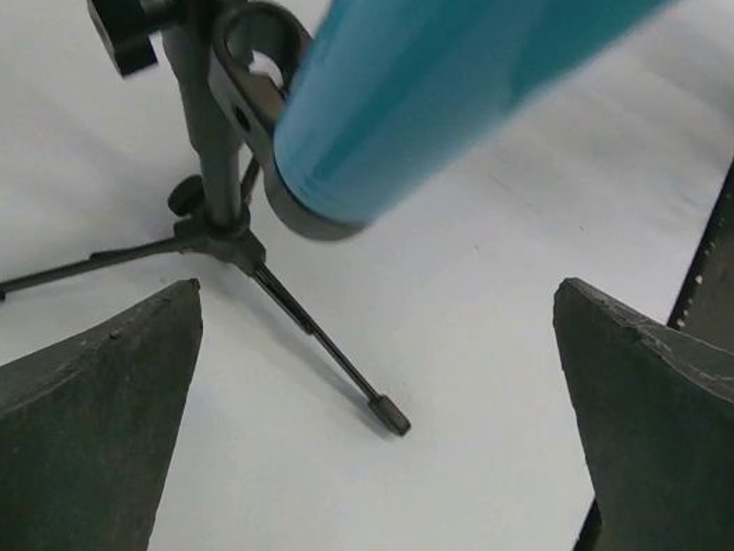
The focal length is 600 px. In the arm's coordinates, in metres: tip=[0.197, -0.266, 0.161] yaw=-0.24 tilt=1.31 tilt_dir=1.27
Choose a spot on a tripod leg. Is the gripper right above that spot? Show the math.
Tripod leg: at (381, 405)
Going straight down, the gripper lands at: (377, 294)
Offset right in the picture: about 0.028 m
Offset up in the picture: about -0.009 m
Picture right, in the arm's axes = (cos(yaw), sin(yaw)) = (cos(-0.24), sin(-0.24)) = (0.971, -0.238)
Picture up, in the arm's axes = (-sin(yaw), cos(yaw)) = (0.238, 0.971)
Move = offset right * picture right + offset up * picture up = 0.028 * (0.971, -0.238) + (-0.009) * (0.238, 0.971) = (0.025, -0.015) m
Goal = tip + move = (0.197, -0.266) + (0.025, -0.015) = (0.222, -0.281) m
Length of the move = sqrt(0.025^2 + (-0.015)^2) = 0.029 m
Lined up (within 0.02 m)? 0.029 >= 0.02, so no
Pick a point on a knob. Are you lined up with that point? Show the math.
Knob: at (123, 25)
Going straight down, the gripper lands at: (377, 294)
Offset right in the picture: about -0.061 m
Offset up in the picture: about 0.046 m
Picture right, in the arm's axes = (cos(yaw), sin(yaw)) = (cos(-0.24), sin(-0.24)) = (0.971, -0.238)
Picture up, in the arm's axes = (-sin(yaw), cos(yaw)) = (0.238, 0.971)
Move = offset right * picture right + offset up * picture up = -0.061 * (0.971, -0.238) + 0.046 * (0.238, 0.971) = (-0.048, 0.059) m
Goal = tip + move = (0.197, -0.266) + (-0.048, 0.059) = (0.149, -0.207) m
Length of the move = sqrt((-0.048)^2 + 0.059^2) = 0.076 m
Lined up (within 0.02 m)? 0.076 >= 0.02, so no
